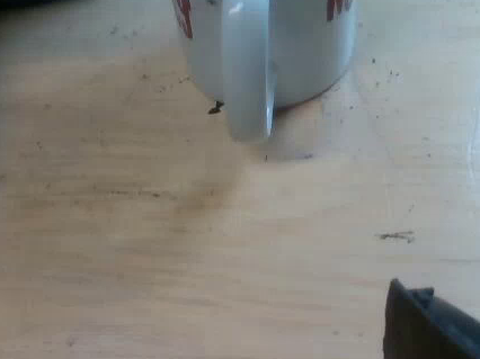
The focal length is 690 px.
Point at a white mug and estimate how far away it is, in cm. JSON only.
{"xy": [265, 3], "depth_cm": 24.0}
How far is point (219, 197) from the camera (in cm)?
29.2
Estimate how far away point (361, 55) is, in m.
0.327
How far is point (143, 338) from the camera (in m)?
0.258
